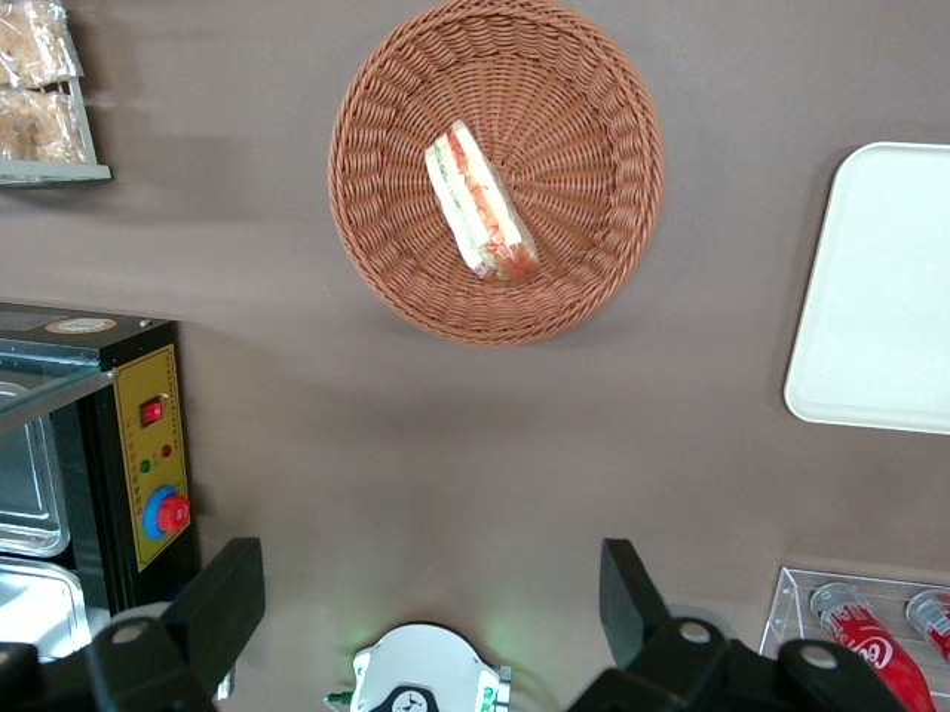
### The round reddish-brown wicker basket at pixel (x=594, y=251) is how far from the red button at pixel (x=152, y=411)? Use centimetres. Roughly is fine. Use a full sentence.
The straight-line distance between the red button at pixel (x=152, y=411) and the round reddish-brown wicker basket at pixel (x=594, y=251) is 48 cm.

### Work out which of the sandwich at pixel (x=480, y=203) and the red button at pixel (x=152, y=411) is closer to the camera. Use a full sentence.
Comparing the sandwich at pixel (x=480, y=203) and the red button at pixel (x=152, y=411), the smaller distance from the camera belongs to the sandwich.

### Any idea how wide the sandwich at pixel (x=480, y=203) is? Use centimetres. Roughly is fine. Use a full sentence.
The width of the sandwich at pixel (x=480, y=203) is 5 cm.

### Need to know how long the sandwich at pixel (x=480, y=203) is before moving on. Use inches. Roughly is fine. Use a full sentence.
The physical length of the sandwich at pixel (x=480, y=203) comes to roughly 6 in.

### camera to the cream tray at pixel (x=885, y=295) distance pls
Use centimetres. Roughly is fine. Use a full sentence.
From the viewpoint of this photo, the cream tray at pixel (x=885, y=295) is 54 cm away.

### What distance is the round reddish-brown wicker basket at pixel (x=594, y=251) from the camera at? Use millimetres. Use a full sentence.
Looking through the camera, the round reddish-brown wicker basket at pixel (x=594, y=251) is about 547 mm away.

